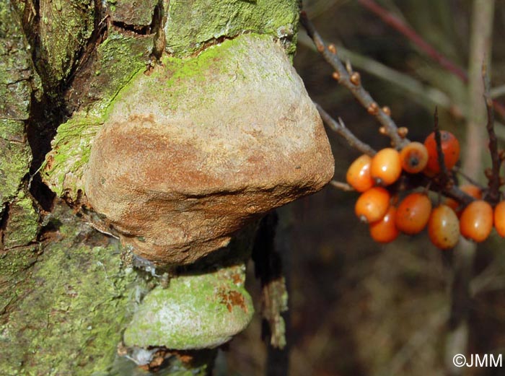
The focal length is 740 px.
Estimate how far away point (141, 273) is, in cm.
12.5
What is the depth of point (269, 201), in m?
0.112
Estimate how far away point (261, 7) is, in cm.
11.9
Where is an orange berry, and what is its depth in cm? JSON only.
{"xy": [444, 227], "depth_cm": 14.5}
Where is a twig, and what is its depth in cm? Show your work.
Position in the image: (492, 142)
Edge pixels: (485, 63), (495, 203)
Size in the image = sqrt((495 - 485)^2 + (203 - 63)^2) = 140 px
Physical size: about 2.7 cm
Distance from the camera = focal length * physical size / size in the image = 740 * 2.7 / 140 = 14.3 cm
